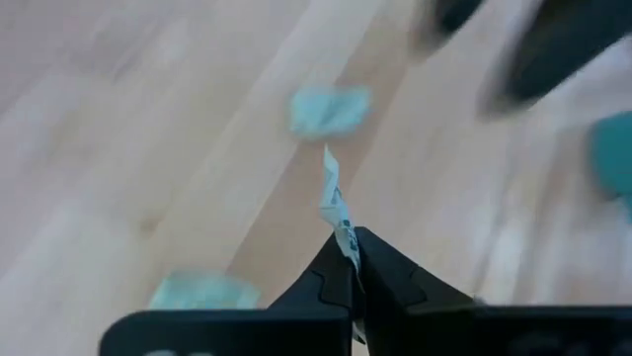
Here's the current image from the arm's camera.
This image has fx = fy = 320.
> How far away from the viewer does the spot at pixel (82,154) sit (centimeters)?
approx. 16.9 centimeters
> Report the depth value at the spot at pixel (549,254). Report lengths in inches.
approx. 11.9 inches
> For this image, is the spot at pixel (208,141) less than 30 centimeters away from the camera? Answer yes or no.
yes
